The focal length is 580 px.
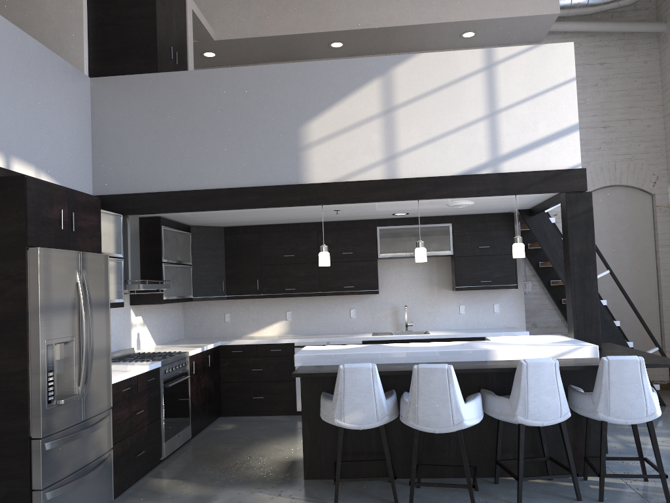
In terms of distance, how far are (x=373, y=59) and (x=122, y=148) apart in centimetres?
241

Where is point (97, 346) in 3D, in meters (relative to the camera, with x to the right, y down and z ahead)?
(-1.61, 0.59, 3.94)

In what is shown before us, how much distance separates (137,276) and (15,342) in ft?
7.41

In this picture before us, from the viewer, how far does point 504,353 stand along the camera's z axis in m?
4.38

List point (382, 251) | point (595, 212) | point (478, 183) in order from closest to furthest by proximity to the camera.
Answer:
1. point (478, 183)
2. point (382, 251)
3. point (595, 212)

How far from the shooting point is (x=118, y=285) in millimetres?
5005

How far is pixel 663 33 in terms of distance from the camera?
24.4 ft

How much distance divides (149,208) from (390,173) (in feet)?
7.17

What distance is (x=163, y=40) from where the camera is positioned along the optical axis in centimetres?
554

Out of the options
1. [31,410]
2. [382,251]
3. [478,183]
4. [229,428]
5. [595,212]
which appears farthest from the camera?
[595,212]

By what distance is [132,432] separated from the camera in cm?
447

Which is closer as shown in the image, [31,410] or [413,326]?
[31,410]

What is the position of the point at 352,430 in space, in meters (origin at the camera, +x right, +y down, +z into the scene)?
(0.14, 1.30, 4.45)

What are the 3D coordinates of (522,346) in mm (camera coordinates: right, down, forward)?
(1446, 660, 4476)

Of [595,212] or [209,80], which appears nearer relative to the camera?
[209,80]

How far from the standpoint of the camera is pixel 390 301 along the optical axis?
24.1ft

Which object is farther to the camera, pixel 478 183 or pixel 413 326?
pixel 413 326

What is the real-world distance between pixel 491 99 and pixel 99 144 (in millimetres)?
3553

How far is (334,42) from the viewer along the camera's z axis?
24.5ft

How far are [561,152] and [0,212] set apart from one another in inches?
167

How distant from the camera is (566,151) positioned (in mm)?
4962

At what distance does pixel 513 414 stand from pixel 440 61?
3047mm

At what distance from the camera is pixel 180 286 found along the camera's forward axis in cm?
651
